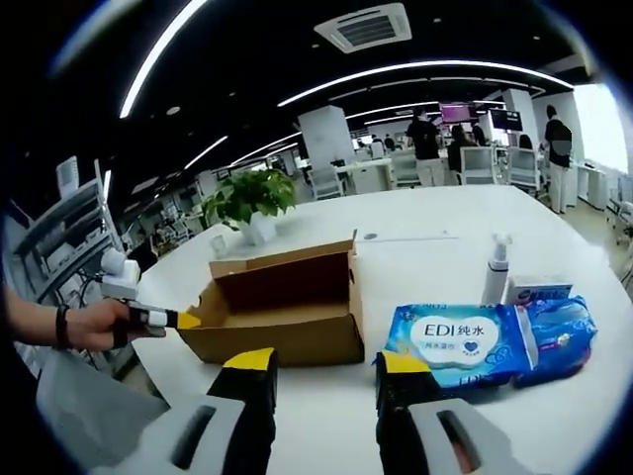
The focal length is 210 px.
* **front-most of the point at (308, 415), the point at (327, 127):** The point at (308, 415)
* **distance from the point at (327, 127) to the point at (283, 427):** 574.5 centimeters
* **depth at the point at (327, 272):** 37.0 centimeters
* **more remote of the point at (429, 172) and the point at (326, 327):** The point at (429, 172)
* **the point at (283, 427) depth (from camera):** 17.9 centimeters
